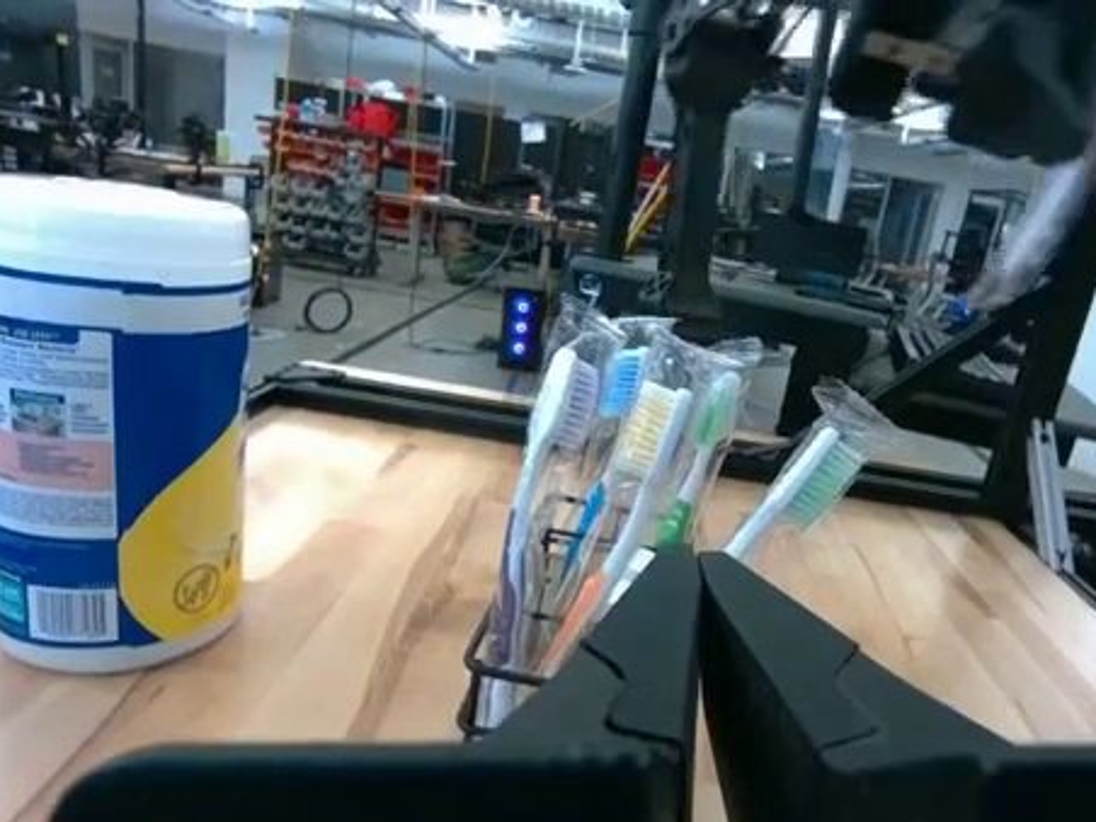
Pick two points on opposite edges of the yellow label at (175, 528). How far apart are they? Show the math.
Physical size ≈ 5.1 cm
Edges: (129, 528), (241, 528)
Size in the image = 241 − 129 = 112 px
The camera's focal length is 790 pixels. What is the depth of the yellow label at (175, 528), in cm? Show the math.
Distance from the camera = focal length × physical size / size in the image = 790 × 5.1 / 112 = 36.0 cm
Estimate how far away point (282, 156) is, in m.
4.192
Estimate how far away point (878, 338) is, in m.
1.133
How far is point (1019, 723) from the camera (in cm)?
43.9
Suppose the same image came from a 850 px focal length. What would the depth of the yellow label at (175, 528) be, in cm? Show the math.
Distance from the camera = focal length × physical size / size in the image = 850 × 5.1 / 112 = 38.7 cm
